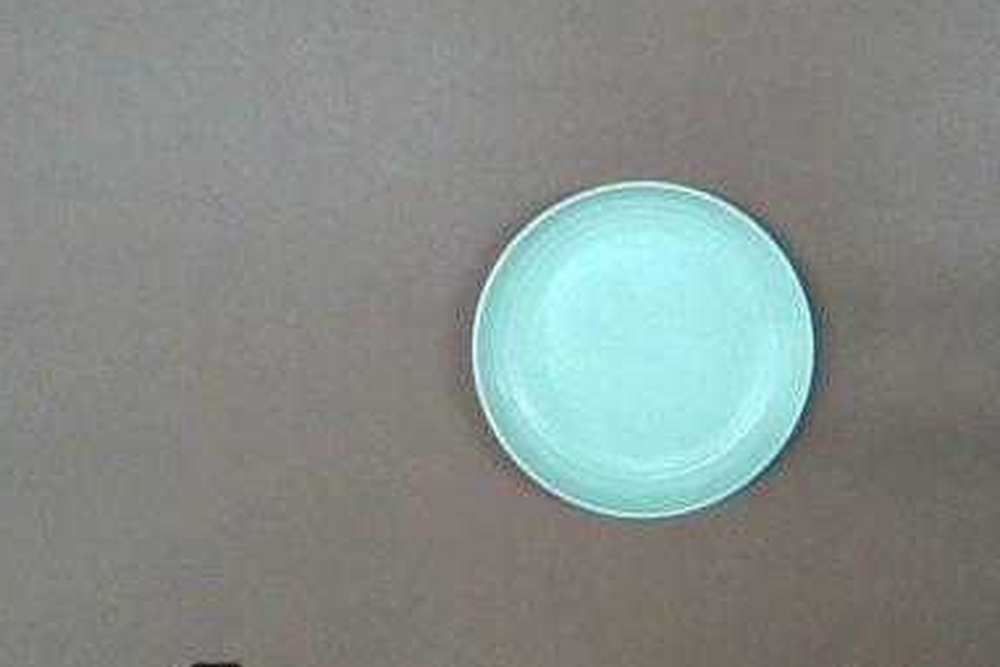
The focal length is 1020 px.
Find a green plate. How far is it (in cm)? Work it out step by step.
Position in the image: (644, 350)
Opposite edges: (471, 350), (814, 350)
Size in the image = 814 − 471 = 343 px
Real size ≈ 20.1 cm
Depth = focal length × real size / size in the image = 1020 × 20.1 / 343 = 59.8 cm
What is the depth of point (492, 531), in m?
0.642
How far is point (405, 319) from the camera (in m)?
0.622
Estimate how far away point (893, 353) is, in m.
0.617
